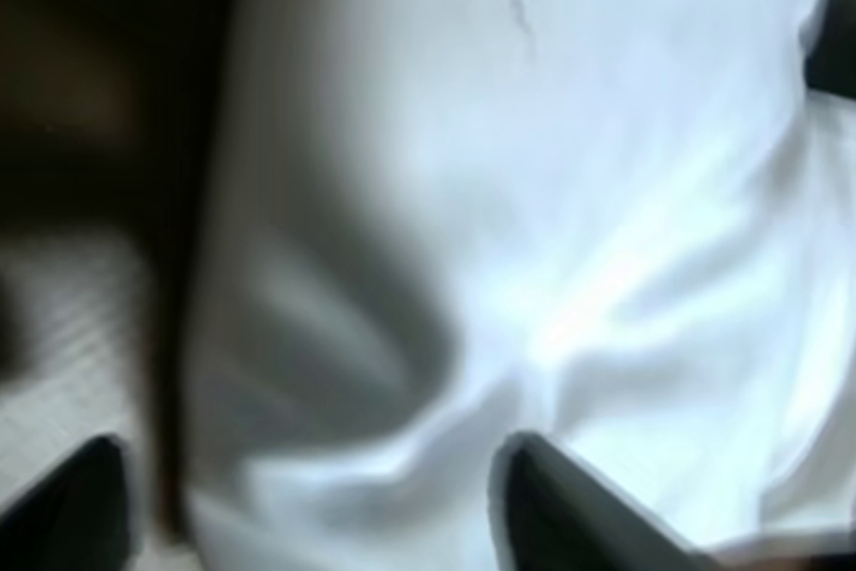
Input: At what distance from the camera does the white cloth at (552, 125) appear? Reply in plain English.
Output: It's roughly 0.145 metres from the lens.
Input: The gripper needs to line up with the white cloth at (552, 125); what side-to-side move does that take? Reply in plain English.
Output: Maybe 0.044 metres to the right.
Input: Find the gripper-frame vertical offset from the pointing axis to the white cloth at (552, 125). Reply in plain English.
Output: Around 0.020 metres up, I think.
